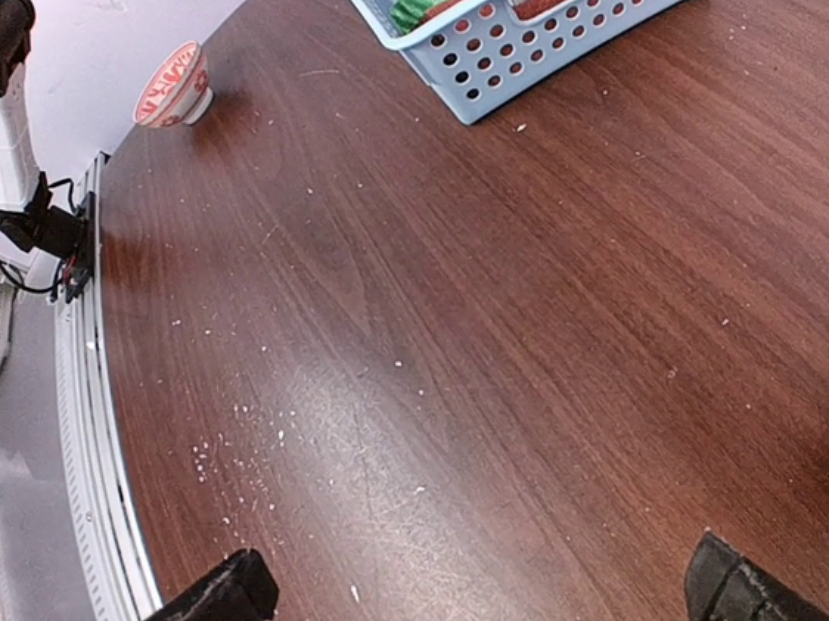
> In camera terms, does the TCP go up or down to point at the light blue basket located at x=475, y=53?
I'd say up.
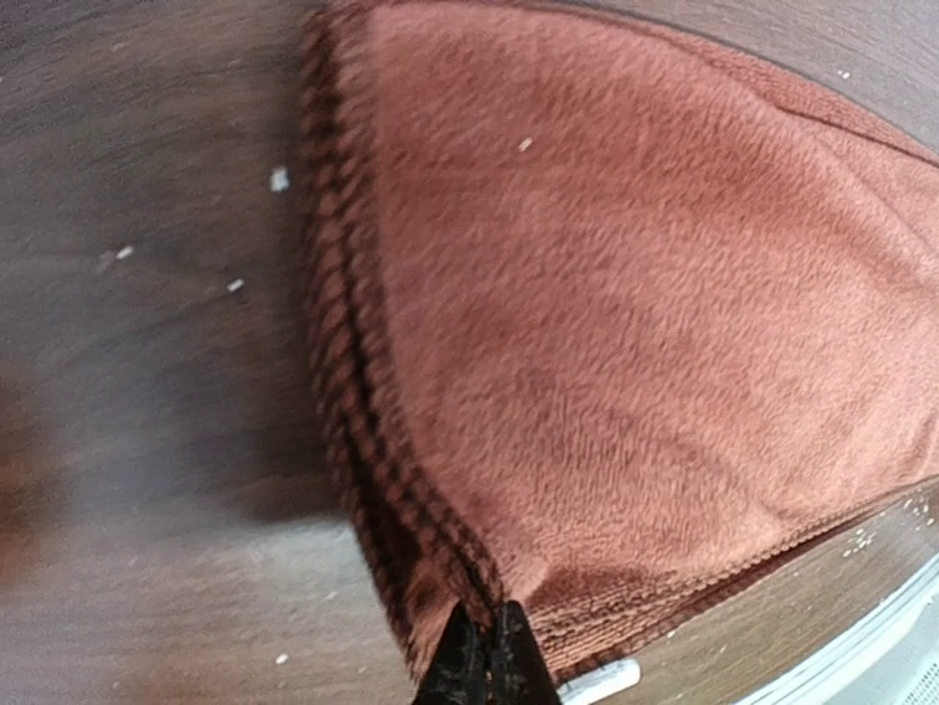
> In camera terms, does the TCP go up or down to point at the rust-red towel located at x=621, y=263?
I'd say up.
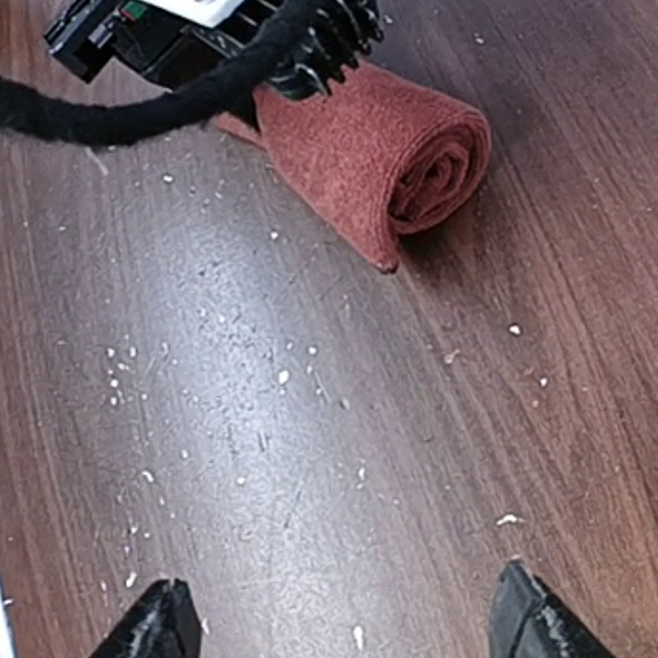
> In camera terms, does the TCP go up or down to point at the rust-red towel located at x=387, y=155?
I'd say up.
